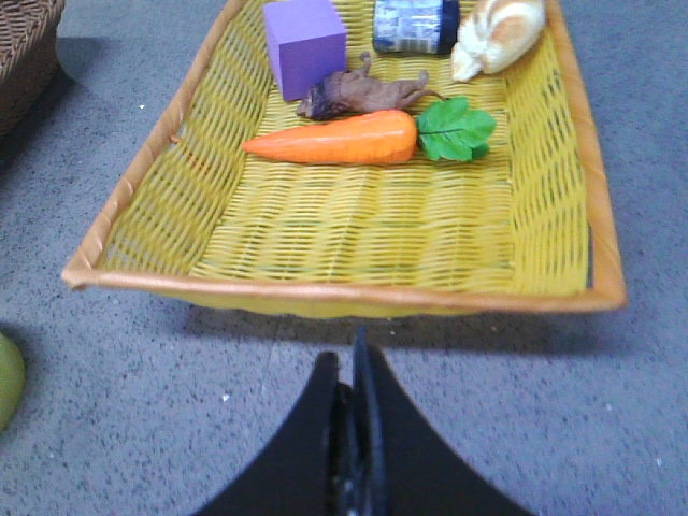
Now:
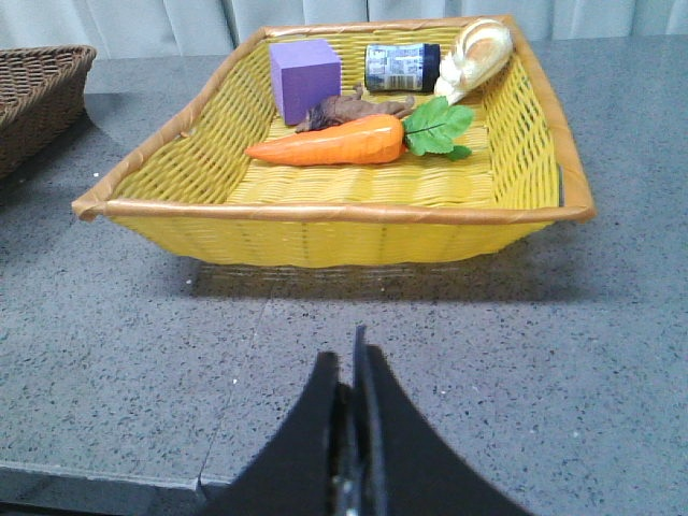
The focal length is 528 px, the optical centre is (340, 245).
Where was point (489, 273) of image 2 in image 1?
[504, 315]
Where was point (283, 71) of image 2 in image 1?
[281, 46]
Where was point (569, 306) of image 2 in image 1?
[584, 362]
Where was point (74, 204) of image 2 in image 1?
[64, 272]
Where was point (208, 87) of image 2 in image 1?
[197, 66]
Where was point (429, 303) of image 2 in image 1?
[441, 353]
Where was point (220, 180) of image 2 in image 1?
[217, 187]
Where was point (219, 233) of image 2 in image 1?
[222, 297]
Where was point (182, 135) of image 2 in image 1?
[172, 141]
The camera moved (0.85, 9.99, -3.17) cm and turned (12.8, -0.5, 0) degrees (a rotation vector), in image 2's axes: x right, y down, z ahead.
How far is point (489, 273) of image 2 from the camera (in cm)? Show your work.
Same point in image 1: (504, 315)
Lens distortion: small
Corrected for the turn = (504, 315) rotated by (-12.8, 0.5, 0) degrees = (519, 441)
Disparity in y = 441 − 273 = 168 px
Pixels from centre = 441 − 245 = 196 px
Depth = (focal length × move down − pixels from centre × move ahead) / disparity = (528 × 9.99 − 196 × (-3.17)) / 168 = (5274.72 − (-621.32)) / 168 = 5896.04 / 168 = 35.1 cm
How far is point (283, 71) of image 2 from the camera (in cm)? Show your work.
Same point in image 1: (281, 46)
Lens distortion: small
Corrected for the turn = (281, 46) rotated by (-12.8, 0.5, 0) degrees = (289, 172)
Disparity in y = 172 − 71 = 101 px
Pixels from centre = 172 − 245 = -73 px
Depth = (focal length × move down − pixels from centre × move ahead) / disparity = (528 × 9.99 − (-73) × (-3.17)) / 101 = (5274.72 − 231.41) / 101 = 5043.31 / 101 = 49.9 cm
